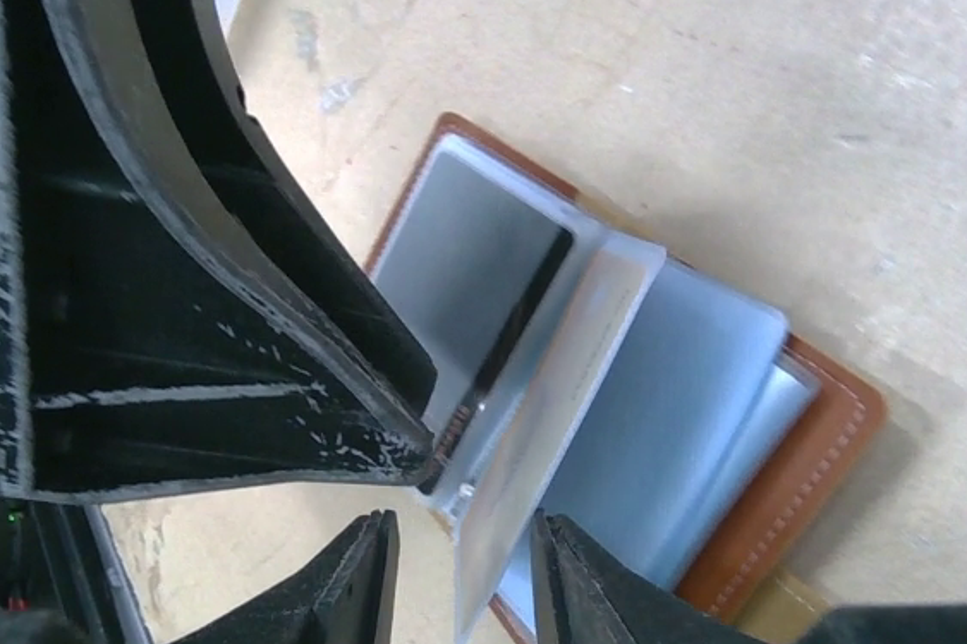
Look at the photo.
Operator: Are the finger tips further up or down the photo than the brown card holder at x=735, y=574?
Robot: Up.
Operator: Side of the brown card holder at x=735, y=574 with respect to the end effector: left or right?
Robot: Right.
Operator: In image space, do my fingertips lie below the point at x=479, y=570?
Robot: No.
